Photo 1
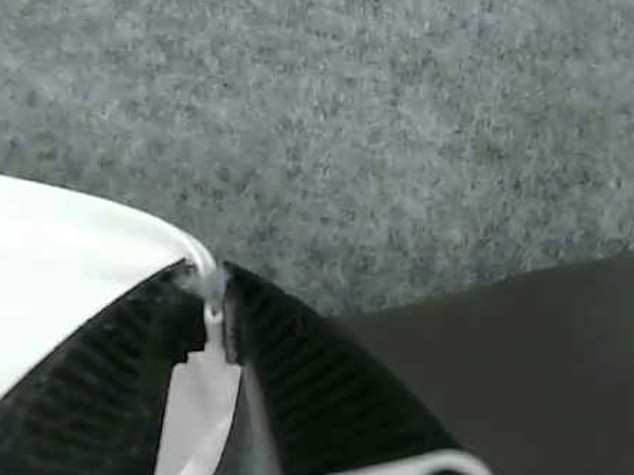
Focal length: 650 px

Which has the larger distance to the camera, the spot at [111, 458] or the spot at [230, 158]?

the spot at [230, 158]

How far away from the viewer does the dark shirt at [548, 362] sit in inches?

6.8 inches

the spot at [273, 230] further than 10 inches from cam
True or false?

false

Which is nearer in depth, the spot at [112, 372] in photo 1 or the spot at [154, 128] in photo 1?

the spot at [112, 372] in photo 1

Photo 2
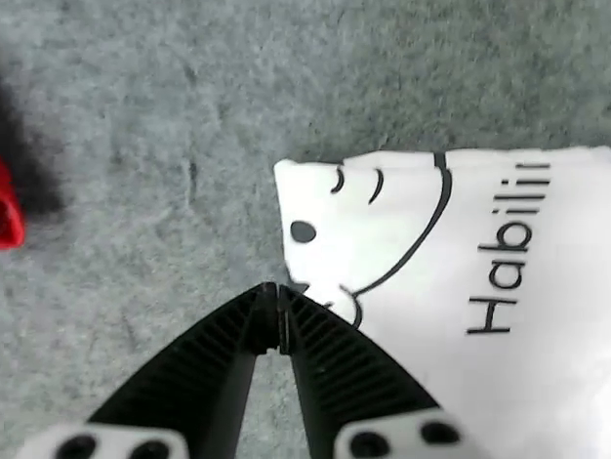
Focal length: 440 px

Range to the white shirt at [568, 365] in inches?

7.2 inches

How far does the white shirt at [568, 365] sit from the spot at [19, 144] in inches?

9.3 inches

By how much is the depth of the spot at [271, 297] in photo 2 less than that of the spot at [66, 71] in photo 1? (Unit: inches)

1.9 inches

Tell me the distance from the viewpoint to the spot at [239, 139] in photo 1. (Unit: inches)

6.9 inches

